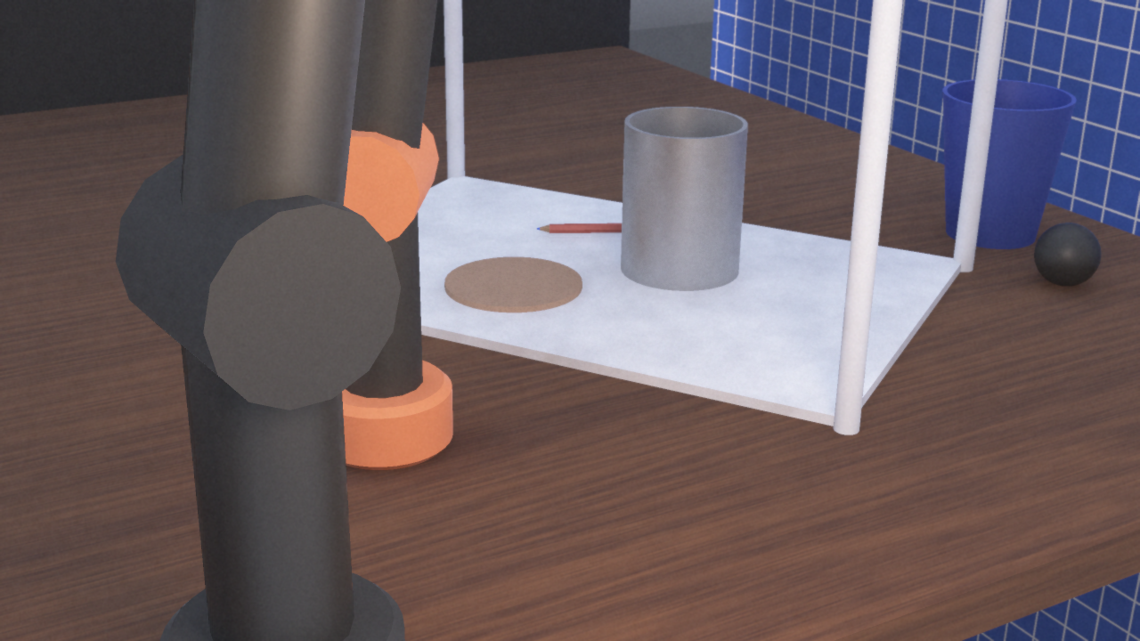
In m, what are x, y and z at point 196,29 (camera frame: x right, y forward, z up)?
(-0.117, 0.456, 0.091)

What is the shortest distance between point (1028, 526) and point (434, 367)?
30.8cm

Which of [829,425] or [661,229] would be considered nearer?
[829,425]

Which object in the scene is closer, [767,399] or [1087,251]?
[767,399]

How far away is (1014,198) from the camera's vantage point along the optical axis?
1.025 m

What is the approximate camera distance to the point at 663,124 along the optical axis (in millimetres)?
979

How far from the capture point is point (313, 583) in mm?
518

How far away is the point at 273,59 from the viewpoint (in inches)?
17.59

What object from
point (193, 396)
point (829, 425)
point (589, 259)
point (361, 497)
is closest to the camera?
point (193, 396)

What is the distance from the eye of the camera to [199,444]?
1.639 ft

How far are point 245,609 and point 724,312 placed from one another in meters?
0.462

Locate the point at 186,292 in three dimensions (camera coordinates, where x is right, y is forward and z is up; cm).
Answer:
(-12.1, 45.6, 0.9)

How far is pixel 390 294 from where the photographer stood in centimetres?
48.4

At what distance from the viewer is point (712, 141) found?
2.982 feet

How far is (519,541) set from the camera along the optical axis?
671mm

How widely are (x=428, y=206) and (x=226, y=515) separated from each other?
61.7 centimetres

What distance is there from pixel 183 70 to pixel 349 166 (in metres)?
0.813
